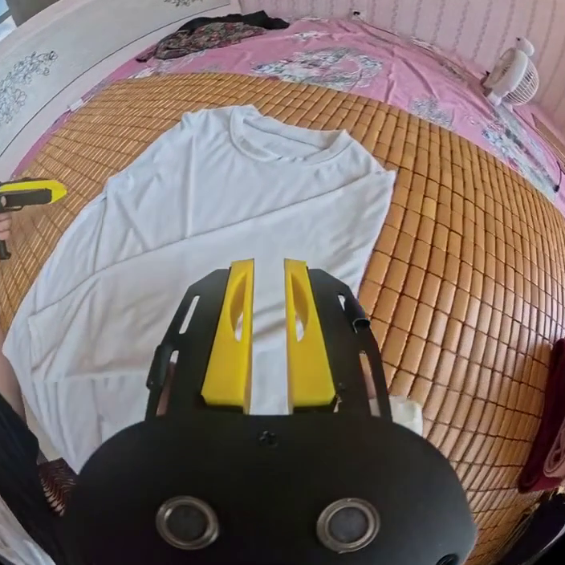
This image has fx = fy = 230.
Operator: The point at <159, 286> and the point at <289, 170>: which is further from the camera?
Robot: The point at <289, 170>
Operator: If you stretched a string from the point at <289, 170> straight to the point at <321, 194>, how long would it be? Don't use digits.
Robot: Six centimetres
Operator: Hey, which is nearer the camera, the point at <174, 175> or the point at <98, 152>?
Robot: The point at <174, 175>
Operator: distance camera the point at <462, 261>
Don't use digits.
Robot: Twenty-five centimetres
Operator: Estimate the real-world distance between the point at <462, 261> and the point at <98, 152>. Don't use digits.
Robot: Seventy-four centimetres
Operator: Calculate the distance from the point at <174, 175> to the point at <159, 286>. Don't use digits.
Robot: Nineteen centimetres
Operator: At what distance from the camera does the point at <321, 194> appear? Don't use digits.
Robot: Twenty-nine centimetres
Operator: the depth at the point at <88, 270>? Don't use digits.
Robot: Twenty-six centimetres
